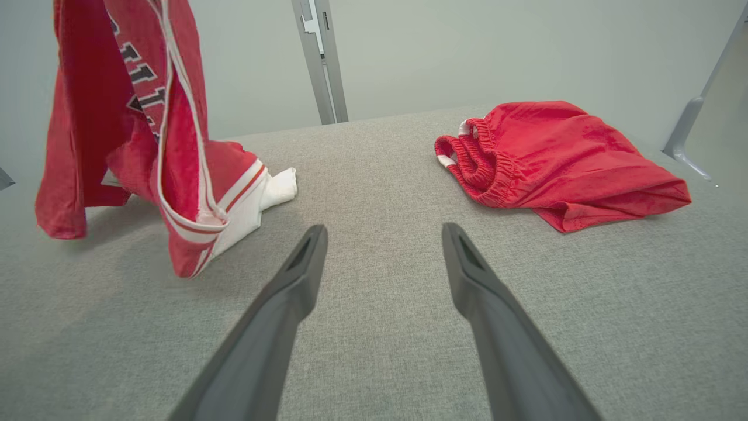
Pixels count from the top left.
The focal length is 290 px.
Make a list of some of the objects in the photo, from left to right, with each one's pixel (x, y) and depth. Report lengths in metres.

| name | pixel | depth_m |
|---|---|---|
| white cloth | [244, 217] | 0.264 |
| red sports jersey | [558, 161] | 0.258 |

